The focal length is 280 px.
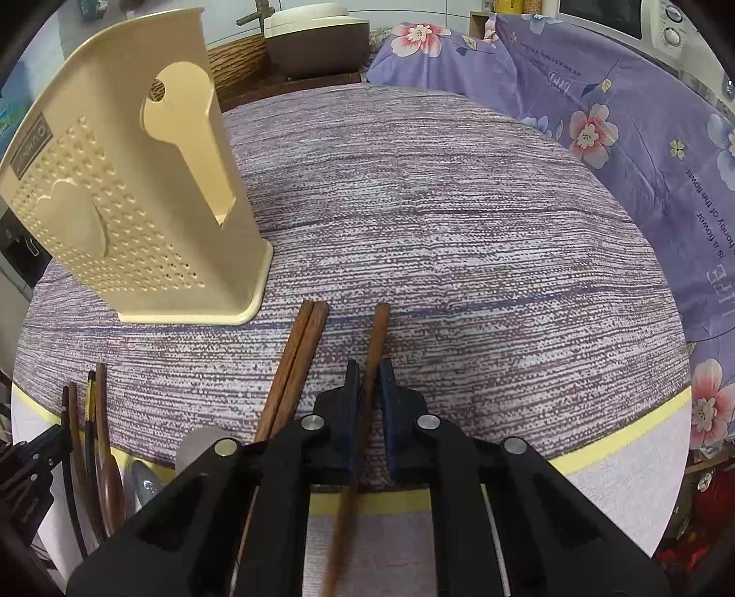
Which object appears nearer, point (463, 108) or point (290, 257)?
point (290, 257)

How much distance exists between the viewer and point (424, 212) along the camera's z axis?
0.605 feet

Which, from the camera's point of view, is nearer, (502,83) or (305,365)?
(305,365)

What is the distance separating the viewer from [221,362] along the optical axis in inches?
5.33

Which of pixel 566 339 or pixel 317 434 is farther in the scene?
pixel 566 339

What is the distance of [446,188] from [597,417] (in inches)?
7.26

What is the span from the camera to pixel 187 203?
0.087 meters

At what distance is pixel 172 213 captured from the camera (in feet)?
0.270

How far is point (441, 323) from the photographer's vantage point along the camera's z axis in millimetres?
140

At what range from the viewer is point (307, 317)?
142mm

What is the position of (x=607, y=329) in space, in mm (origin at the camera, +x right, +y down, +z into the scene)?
(142, 20, 123)

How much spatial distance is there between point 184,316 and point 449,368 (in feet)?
0.507

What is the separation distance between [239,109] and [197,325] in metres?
0.435

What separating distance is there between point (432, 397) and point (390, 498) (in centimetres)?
5.0

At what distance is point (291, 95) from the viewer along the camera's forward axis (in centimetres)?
38.2

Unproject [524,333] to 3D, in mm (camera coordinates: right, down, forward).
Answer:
(82, 19, 131)

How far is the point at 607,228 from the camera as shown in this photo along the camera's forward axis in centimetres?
17.0

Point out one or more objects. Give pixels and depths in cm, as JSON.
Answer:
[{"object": "cream utensil holder", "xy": [138, 207], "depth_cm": 7.3}, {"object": "single brown chopstick", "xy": [375, 340], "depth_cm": 13.4}]
